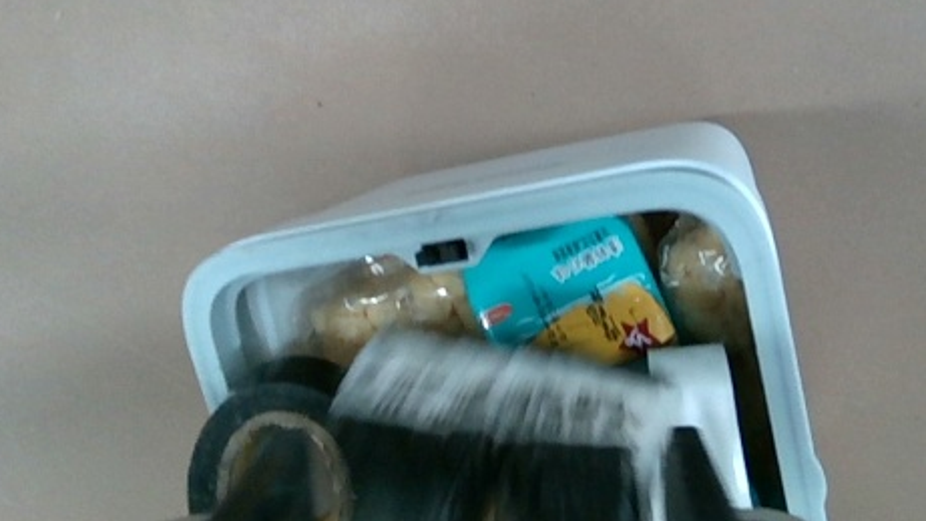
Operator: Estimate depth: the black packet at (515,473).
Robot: 176 mm
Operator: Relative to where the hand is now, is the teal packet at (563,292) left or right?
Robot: right
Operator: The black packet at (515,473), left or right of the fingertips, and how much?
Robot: 6 mm right
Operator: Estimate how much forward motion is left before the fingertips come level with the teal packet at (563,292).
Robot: 40 mm
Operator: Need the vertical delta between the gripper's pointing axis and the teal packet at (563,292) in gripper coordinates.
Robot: 24 mm up
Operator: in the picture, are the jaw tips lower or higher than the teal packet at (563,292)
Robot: lower
